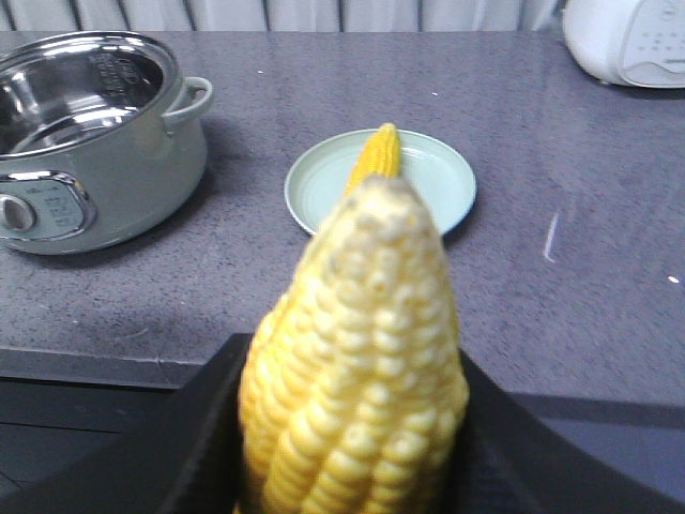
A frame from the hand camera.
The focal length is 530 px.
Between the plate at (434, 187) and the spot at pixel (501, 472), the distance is 20 inches.
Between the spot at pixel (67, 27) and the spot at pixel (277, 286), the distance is 32 inches.
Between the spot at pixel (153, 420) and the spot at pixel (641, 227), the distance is 21 inches.
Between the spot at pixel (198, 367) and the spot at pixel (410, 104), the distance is 18 inches.
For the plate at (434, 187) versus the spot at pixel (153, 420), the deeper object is the plate at (434, 187).
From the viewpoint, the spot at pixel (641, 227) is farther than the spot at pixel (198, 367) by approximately 3 inches.
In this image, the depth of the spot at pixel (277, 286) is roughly 20 inches.
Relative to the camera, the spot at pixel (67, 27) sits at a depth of 39 inches.
